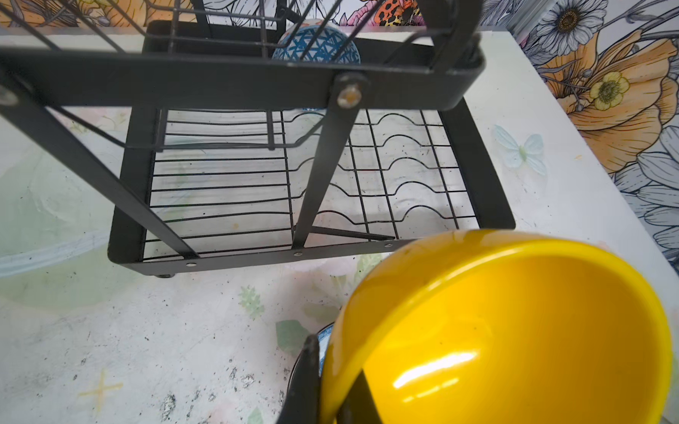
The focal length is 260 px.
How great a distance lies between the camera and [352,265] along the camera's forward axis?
12.53 inches

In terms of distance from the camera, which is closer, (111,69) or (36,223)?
(111,69)

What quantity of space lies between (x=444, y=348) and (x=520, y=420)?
0.036 metres

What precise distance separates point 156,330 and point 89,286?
0.079 metres

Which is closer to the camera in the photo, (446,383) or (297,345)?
(446,383)

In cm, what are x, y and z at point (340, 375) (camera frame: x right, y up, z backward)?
(0.0, -3.8, -6.5)

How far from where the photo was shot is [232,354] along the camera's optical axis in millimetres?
257

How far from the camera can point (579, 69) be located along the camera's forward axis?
0.557 metres

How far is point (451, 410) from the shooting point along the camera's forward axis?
0.120 m

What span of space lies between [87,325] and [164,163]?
0.170 meters

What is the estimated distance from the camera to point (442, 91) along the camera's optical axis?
0.317ft

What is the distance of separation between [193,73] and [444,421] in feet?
0.527

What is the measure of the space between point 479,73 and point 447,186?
0.973 ft

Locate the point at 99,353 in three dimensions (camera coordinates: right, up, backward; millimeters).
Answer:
(-223, -123, -232)

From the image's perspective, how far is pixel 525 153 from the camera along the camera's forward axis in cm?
46.2

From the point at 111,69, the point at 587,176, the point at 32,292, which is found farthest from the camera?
the point at 587,176

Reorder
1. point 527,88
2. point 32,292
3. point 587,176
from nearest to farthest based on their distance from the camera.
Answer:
point 32,292, point 587,176, point 527,88

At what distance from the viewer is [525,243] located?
68 millimetres

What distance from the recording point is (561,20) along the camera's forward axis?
567 mm

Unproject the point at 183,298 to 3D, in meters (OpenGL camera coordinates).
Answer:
(-0.163, -0.084, -0.263)

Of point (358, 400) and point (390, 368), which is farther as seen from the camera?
point (390, 368)

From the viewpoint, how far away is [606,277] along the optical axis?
0.075m

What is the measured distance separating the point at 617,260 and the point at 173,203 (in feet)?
1.125
